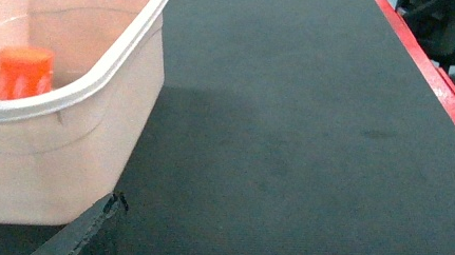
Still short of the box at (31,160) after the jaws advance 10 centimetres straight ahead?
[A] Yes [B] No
A
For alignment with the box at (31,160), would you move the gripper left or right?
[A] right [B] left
B
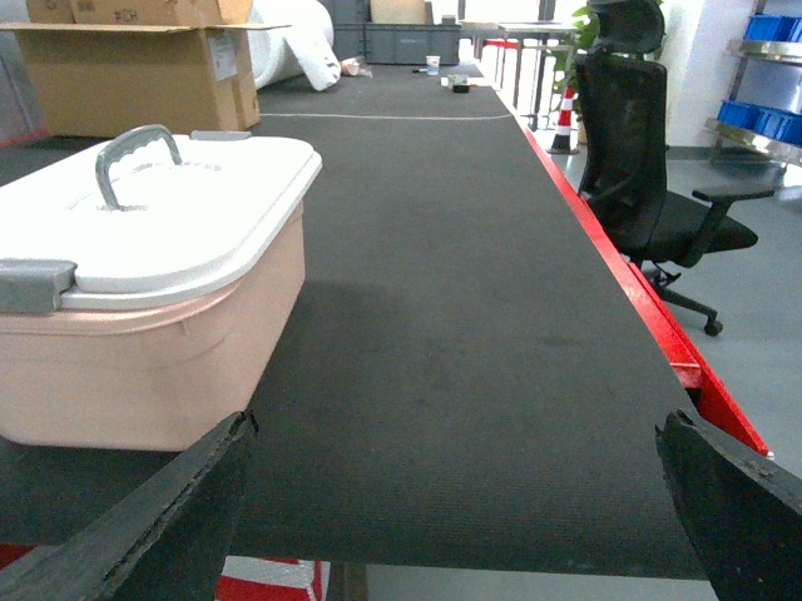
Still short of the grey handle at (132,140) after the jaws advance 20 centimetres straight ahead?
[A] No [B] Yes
B
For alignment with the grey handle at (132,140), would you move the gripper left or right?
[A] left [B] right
A
